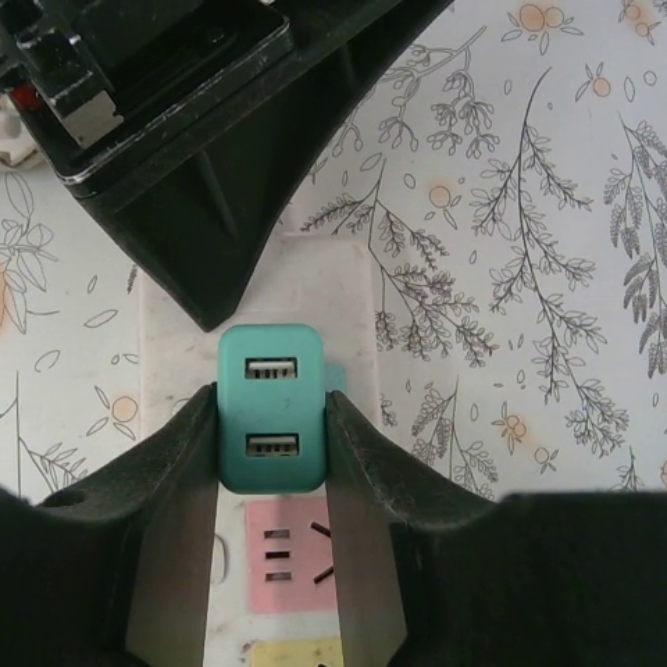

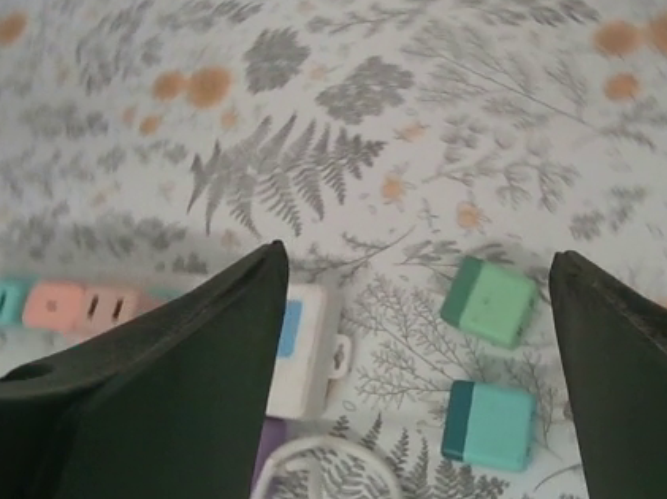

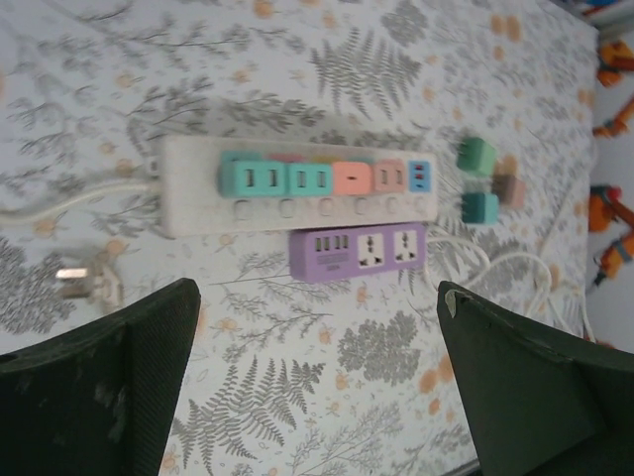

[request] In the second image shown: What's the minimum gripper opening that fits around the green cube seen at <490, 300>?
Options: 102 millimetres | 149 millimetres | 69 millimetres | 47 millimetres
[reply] 47 millimetres
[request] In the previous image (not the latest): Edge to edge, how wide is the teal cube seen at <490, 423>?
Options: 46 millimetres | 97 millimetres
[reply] 46 millimetres
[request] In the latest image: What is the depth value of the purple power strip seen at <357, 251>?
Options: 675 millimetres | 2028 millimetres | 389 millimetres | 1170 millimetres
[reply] 389 millimetres
